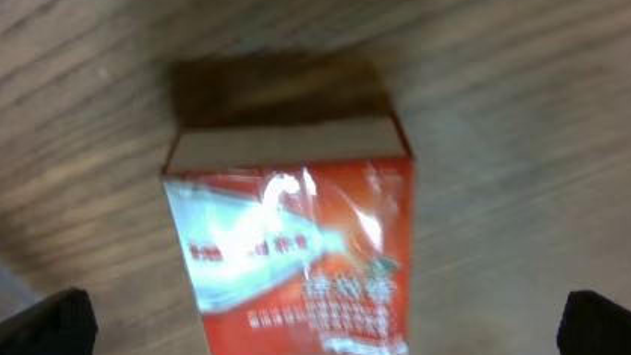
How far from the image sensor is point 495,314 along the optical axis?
0.716 feet

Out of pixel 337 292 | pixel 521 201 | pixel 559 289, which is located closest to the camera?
pixel 337 292

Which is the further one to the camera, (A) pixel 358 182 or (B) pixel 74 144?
(B) pixel 74 144

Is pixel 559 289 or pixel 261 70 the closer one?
pixel 261 70

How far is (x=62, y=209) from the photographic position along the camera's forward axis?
176 mm

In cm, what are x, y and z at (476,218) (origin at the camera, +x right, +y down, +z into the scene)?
(6.0, 1.5, 18.4)

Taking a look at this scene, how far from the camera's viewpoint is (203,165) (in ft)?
0.45

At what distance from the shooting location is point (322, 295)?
160mm

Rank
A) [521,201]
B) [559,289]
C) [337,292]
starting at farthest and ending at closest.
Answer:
[559,289], [521,201], [337,292]

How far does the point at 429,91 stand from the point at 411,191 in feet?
0.11

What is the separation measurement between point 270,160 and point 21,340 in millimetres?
75

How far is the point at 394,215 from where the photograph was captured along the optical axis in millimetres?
141

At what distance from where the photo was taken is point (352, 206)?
0.14m

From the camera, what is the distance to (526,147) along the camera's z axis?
16.6cm

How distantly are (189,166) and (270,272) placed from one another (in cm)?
4.2

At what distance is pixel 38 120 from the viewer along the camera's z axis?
0.15 m

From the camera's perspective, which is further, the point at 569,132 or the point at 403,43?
the point at 569,132

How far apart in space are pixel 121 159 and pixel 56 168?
23 mm

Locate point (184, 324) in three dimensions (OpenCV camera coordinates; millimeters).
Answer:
(-56, 62, 216)

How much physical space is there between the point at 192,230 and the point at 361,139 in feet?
0.18

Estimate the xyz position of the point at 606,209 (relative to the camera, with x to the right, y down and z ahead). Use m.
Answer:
(0.109, 0.012, 0.183)

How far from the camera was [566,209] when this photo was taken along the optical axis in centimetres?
18.3

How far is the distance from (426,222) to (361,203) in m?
0.06
